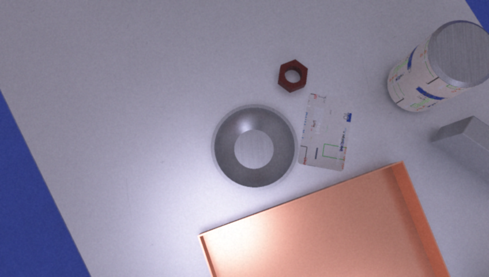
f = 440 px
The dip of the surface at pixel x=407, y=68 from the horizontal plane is 90°.
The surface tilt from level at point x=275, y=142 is 30°.
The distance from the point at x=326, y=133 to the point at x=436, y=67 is 15.0 cm.
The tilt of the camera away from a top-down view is 8°.
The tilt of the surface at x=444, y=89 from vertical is 0°.
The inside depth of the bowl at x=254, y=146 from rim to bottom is 2.0 cm.
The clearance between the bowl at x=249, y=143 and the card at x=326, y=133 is 1.8 cm.
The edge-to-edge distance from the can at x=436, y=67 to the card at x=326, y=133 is 4.4 cm.
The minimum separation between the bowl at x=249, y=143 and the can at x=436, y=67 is 12.6 cm.
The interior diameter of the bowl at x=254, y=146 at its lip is 9.1 cm.
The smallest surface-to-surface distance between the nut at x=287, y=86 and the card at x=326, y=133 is 1.1 cm.
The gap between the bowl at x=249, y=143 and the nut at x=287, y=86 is 3.3 cm.
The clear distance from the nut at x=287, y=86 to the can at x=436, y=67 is 9.8 cm.
